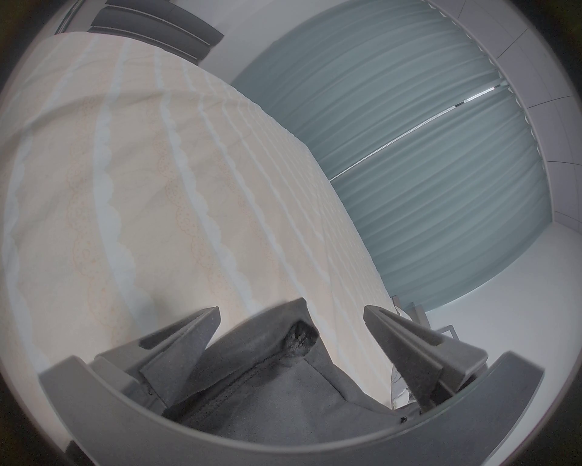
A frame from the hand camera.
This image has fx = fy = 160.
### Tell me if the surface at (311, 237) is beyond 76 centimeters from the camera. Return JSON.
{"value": false}

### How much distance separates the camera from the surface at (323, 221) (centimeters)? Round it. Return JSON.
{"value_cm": 42}

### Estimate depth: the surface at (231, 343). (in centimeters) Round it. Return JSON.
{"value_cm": 10}

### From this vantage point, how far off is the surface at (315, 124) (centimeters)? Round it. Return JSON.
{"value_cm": 122}

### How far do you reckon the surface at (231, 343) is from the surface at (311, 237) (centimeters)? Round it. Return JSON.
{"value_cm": 24}

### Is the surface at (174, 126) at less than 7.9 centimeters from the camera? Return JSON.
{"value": false}

